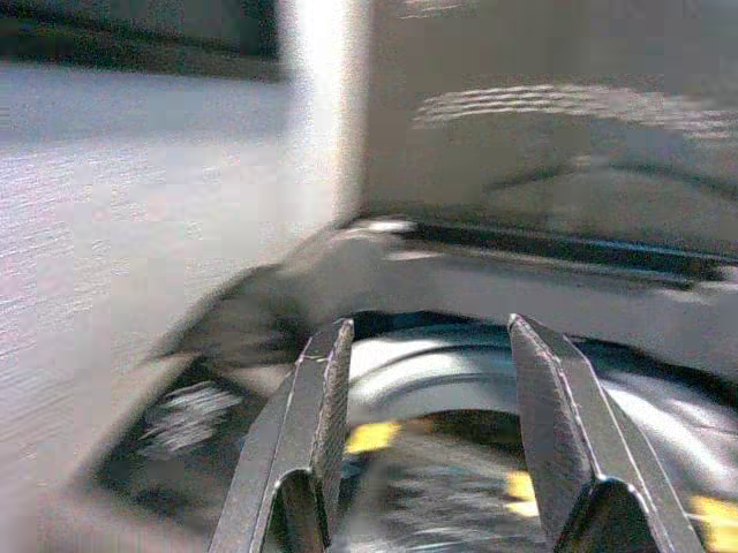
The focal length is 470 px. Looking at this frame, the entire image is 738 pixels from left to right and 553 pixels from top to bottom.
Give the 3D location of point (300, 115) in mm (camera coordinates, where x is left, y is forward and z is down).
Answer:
(102, 654, -219)

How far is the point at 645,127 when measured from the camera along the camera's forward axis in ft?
1.359

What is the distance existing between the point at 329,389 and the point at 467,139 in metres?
0.424

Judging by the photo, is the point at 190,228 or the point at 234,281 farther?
the point at 190,228

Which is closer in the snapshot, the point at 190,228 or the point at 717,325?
the point at 717,325

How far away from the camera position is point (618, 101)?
41.3 centimetres

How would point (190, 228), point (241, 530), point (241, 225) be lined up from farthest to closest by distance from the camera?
point (241, 225)
point (190, 228)
point (241, 530)

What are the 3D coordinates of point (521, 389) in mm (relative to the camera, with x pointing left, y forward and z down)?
(-31, 99, 25)

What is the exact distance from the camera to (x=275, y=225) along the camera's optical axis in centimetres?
67.0

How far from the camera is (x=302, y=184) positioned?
69.3cm

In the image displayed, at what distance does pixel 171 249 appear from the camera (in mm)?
503

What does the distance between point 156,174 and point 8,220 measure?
142 mm

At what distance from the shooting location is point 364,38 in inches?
17.87

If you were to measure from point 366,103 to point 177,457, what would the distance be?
1.212 ft

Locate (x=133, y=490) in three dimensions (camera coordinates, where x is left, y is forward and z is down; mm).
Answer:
(113, 219, 102)

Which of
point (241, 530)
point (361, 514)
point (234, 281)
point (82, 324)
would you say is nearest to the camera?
point (241, 530)

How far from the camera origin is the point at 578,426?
0.072 metres

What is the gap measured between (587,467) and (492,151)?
43.0cm

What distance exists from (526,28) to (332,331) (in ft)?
1.351

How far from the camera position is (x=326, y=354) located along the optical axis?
0.089 metres

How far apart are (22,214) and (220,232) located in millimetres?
225

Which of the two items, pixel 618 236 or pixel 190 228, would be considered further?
pixel 190 228

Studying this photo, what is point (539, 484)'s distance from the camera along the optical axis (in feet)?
0.279
